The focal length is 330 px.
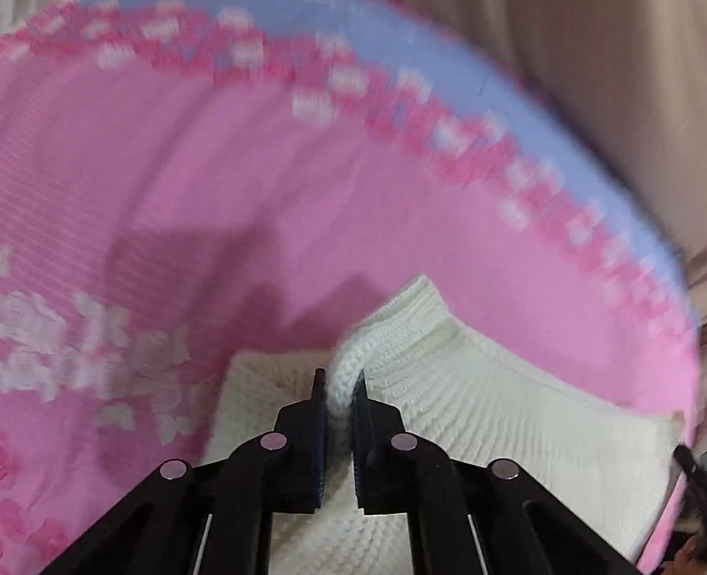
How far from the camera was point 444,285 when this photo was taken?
212 millimetres

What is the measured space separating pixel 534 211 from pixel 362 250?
197 mm

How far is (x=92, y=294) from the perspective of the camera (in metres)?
0.14

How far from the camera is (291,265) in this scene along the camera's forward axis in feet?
0.60

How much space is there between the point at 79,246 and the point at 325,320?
0.15 m

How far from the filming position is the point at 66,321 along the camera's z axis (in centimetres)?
12.7

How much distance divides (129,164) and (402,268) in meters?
0.19

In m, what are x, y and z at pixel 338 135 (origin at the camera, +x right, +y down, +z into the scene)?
(-0.010, -0.110, 0.222)

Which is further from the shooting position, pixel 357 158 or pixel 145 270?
pixel 357 158

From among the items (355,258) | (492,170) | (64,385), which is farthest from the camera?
(492,170)

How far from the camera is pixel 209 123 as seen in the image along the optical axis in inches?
7.56

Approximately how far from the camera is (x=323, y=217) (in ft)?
0.65

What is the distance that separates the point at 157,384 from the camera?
13.8 centimetres

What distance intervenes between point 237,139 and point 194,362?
14.5cm

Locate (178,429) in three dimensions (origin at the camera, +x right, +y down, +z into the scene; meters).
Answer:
(-0.085, 0.070, 0.134)

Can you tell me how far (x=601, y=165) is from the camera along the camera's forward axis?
43.2 cm

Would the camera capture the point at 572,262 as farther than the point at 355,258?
Yes

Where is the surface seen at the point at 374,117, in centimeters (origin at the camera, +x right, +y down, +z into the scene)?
(1.8, -13.7, 24.1)

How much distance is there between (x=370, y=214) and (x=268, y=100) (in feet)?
0.39

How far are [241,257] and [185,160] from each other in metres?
0.08

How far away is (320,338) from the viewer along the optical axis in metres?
0.17

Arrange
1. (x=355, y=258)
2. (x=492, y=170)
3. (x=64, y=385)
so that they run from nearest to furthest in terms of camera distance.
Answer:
(x=64, y=385), (x=355, y=258), (x=492, y=170)
